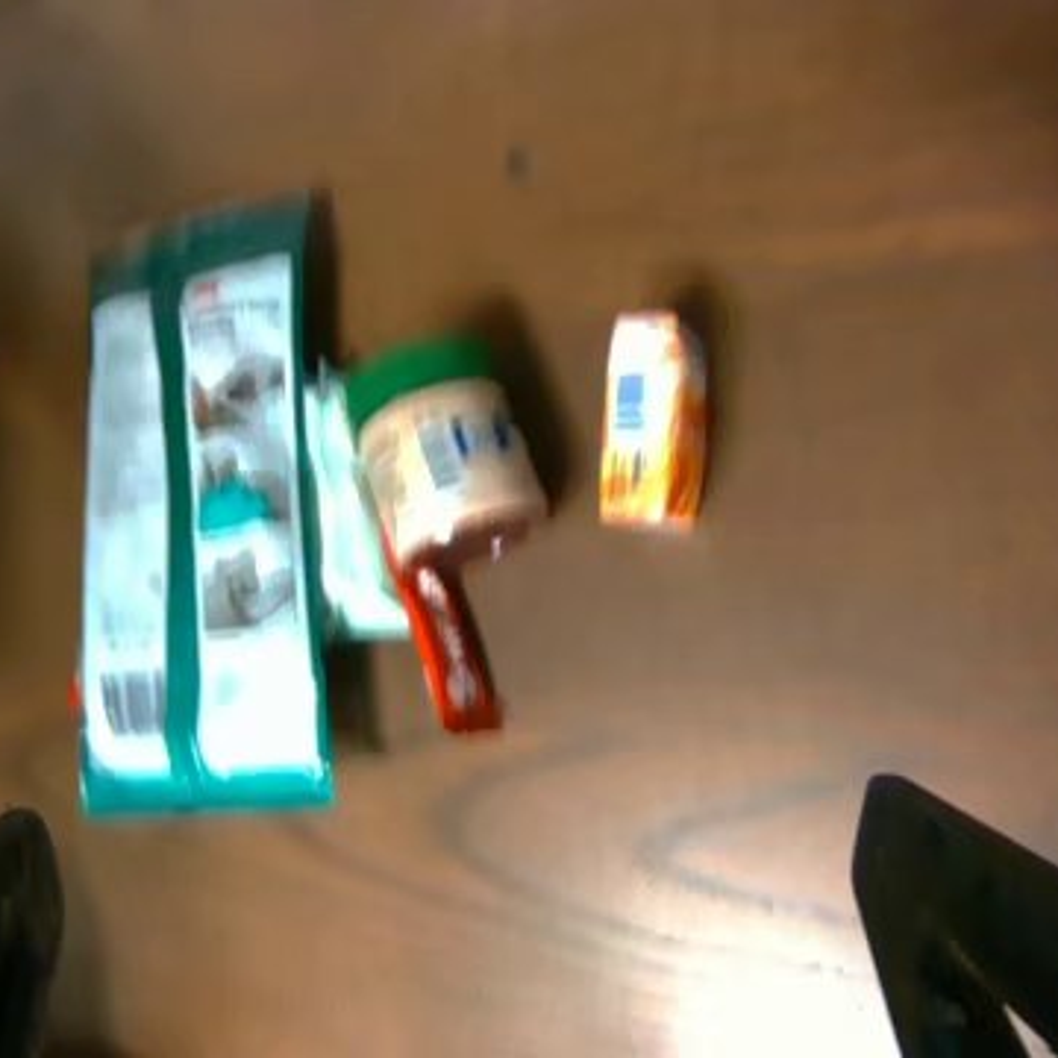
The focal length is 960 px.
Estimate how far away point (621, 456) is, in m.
0.344
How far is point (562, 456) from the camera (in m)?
0.412
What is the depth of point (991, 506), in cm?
32.9
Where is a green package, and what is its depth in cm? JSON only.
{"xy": [204, 606], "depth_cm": 44.5}
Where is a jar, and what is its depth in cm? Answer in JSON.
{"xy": [459, 501], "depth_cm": 36.5}
